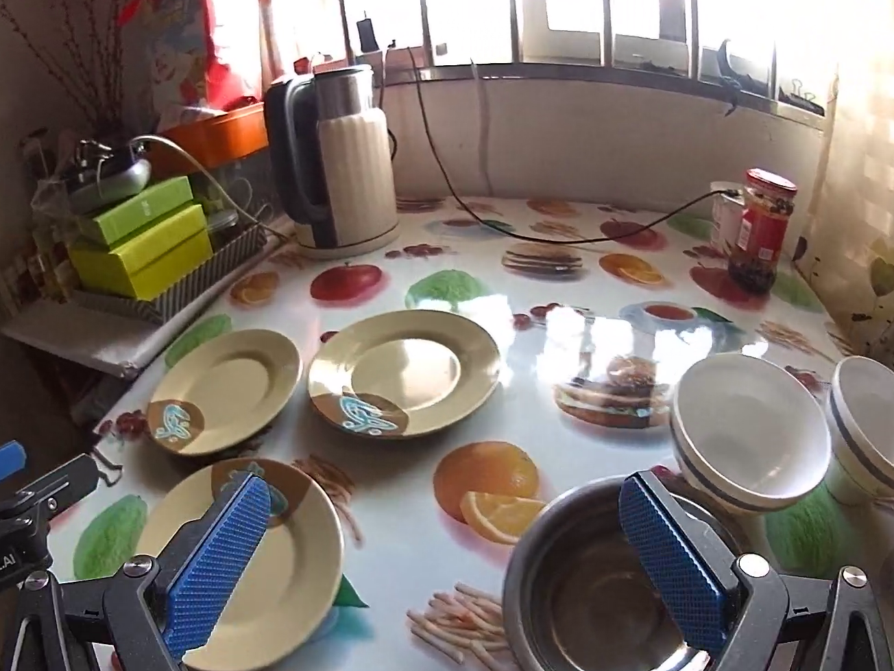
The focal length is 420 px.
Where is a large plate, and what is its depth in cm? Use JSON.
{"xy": [401, 374], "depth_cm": 32.6}
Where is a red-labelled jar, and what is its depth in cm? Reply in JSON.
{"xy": [767, 195], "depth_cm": 32.9}
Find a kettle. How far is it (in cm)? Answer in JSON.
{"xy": [325, 126], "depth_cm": 42.0}
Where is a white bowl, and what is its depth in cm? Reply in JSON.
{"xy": [751, 439], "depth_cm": 21.6}
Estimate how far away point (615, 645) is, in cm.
16.1
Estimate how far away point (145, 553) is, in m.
0.208
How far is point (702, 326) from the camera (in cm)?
35.2
